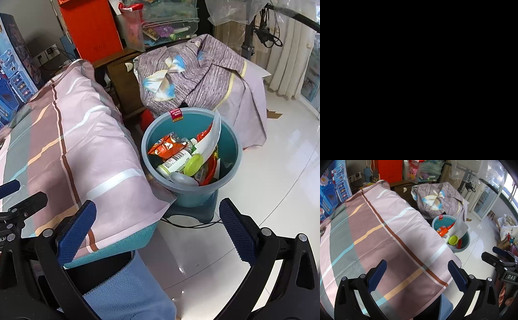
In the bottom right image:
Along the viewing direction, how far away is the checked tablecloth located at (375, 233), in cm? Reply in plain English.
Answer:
Seen from the camera, the checked tablecloth located at (375, 233) lies at a depth of 23.4 cm.
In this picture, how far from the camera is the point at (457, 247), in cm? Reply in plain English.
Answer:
The camera is separated from the point at (457, 247) by 35.1 cm.
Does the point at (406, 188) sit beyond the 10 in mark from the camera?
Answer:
Yep.
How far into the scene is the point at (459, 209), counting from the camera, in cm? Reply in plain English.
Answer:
The range from the camera to the point at (459, 209) is 46.1 cm.
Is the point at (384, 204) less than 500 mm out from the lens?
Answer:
Yep.
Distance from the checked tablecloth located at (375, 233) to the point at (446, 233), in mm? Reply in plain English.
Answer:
Taking depth into account, the point at (446, 233) and the checked tablecloth located at (375, 233) are 318 mm apart.
